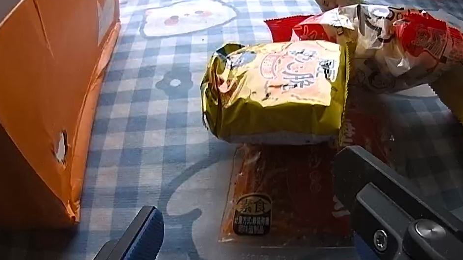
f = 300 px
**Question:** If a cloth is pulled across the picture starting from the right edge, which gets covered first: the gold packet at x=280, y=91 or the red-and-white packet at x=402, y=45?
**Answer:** the red-and-white packet

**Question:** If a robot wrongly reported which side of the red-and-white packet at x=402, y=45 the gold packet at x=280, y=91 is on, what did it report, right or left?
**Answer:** right

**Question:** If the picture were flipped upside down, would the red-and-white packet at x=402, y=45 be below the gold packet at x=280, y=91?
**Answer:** yes

